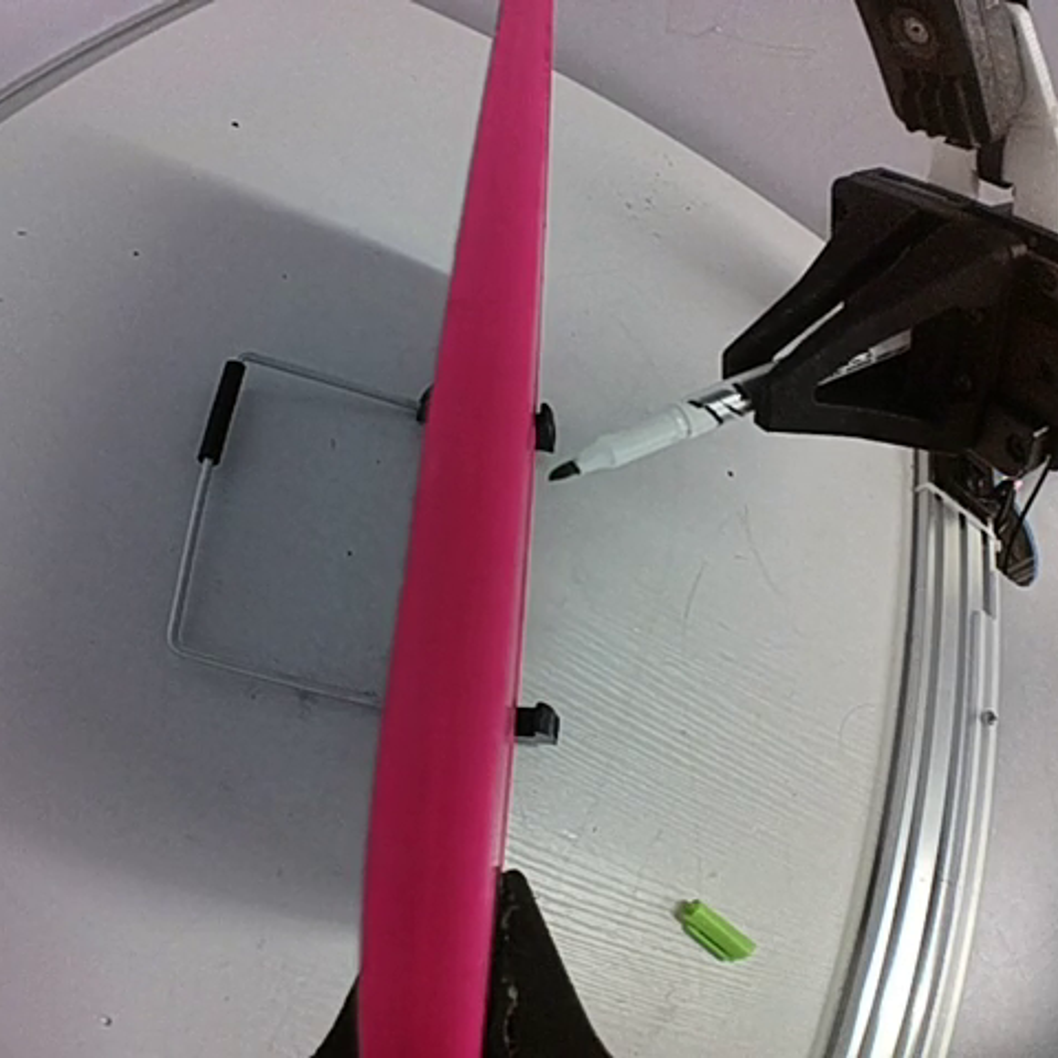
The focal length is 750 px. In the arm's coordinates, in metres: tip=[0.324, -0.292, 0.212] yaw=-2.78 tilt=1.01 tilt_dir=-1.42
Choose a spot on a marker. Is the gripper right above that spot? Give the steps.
Marker: at (715, 406)
Spot straight below the gripper: (308, 900)
Error right in the image ≈ 0.066 m
Error up in the image ≈ 0.107 m
Image right, in the arm's axes = (cos(yaw), sin(yaw)) = (cos(-2.78), sin(-2.78)) = (-0.935, -0.354)
Image up, in the arm's axes = (-sin(yaw), cos(yaw)) = (0.354, -0.935)
Move = error right × image right + error up × image up = 0.066 × (-0.935, -0.354) + 0.107 × (0.354, -0.935) = (-0.024, -0.123) m
New position = tip + move = (0.324, -0.292) + (-0.024, -0.123) = (0.300, -0.415) m
Length of the move = √((-0.024)² + (-0.123)²) = 0.125 m
Lined up (within 0.02 m)? 0.125 ≥ 0.02, so no
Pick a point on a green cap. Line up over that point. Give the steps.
Green cap: at (699, 920)
Spot straight below the gripper: (308, 900)
Error right in the image ≈ 0.181 m
Error up in the image ≈ -0.012 m
Image right, in the arm's axes = (cos(yaw), sin(yaw)) = (cos(-2.78), sin(-2.78)) = (-0.935, -0.354)
Image up, in the arm's axes = (-sin(yaw), cos(yaw)) = (0.354, -0.935)
Move = error right × image right + error up × image up = 0.181 × (-0.935, -0.354) + (-0.012) × (0.354, -0.935) = (-0.173, -0.053) m
New position = tip + move = (0.324, -0.292) + (-0.173, -0.053) = (0.151, -0.345) m
Length of the move = √((-0.173)² + (-0.053)²) = 0.181 m
Lined up before the move (within 0.02 m)? 0.181 ≥ 0.02, so no
